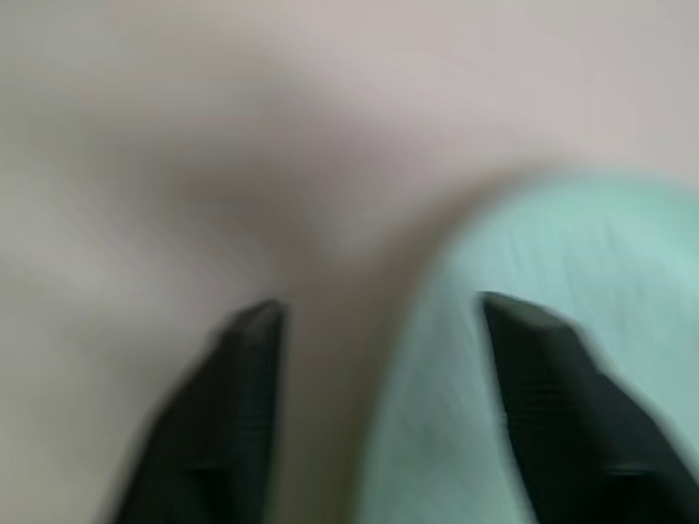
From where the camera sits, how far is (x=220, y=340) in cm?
7.8

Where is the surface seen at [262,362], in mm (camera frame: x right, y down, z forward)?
(-14, 16, 78)

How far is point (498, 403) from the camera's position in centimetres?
9.2

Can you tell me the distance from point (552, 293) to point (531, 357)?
6.7 centimetres

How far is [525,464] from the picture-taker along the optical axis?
0.262 ft

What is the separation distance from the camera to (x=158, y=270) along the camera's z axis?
0.353 feet

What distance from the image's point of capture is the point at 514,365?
0.086 meters

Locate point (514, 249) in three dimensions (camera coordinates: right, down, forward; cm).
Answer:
(4.7, -0.4, 14.0)

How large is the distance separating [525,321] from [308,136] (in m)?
0.077

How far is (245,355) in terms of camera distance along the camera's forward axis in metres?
0.074

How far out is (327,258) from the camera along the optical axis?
0.120 meters

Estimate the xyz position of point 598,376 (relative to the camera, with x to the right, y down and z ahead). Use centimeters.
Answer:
(3.7, 1.7, 7.3)

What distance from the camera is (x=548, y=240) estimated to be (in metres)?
0.147

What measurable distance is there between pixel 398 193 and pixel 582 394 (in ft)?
0.260

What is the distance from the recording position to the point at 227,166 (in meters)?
0.122

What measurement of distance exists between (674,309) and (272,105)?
142mm

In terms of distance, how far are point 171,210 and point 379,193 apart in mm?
55
